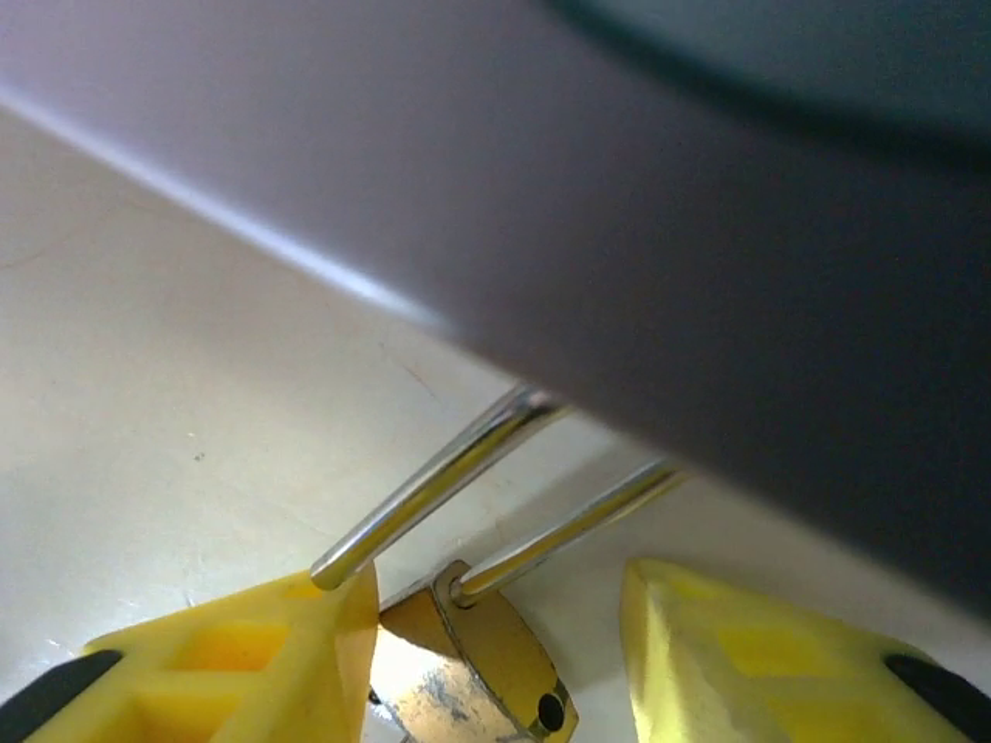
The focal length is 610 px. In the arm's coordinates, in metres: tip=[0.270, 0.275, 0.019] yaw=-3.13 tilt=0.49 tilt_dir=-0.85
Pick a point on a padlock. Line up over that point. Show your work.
Padlock: at (465, 681)
Spot straight below the gripper: (514, 571)
Offset right in the image: about -0.003 m
Offset up in the image: about -0.013 m
Image right, in the arm's axes = (cos(yaw), sin(yaw)) = (cos(-3.13), sin(-3.13)) = (-1.000, -0.012)
Image up, in the arm's axes = (-sin(yaw), cos(yaw)) = (0.012, -1.000)
Move = offset right * image right + offset up * image up = -0.003 * (-1.000, -0.012) + (-0.013) * (0.012, -1.000) = (0.003, 0.013) m
Target = tip + move = (0.270, 0.275) + (0.003, 0.013) = (0.273, 0.288) m
Distance to move = sqrt(0.003^2 + 0.013^2) = 0.013 m
Lined up to begin with (within 0.02 m)? 0.013 < 0.02, so yes
